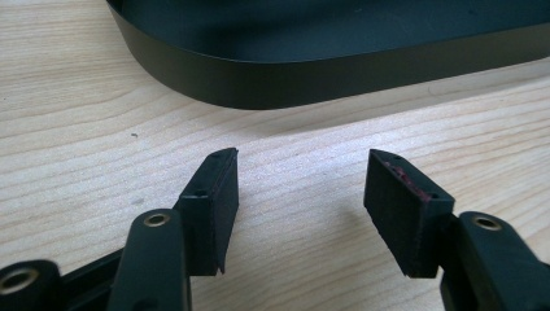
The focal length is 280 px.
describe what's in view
Two black gripper fingers are over a light wood-grain surface, with part of a dark, round-cornered tray at the top of the frame.

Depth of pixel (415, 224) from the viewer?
0.069 m

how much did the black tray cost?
Can't tell the tray's price from a photo.

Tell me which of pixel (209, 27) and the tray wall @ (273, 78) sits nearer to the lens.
the tray wall @ (273, 78)

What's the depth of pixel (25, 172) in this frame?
0.109 m

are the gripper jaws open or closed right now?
Open, with a gap between them

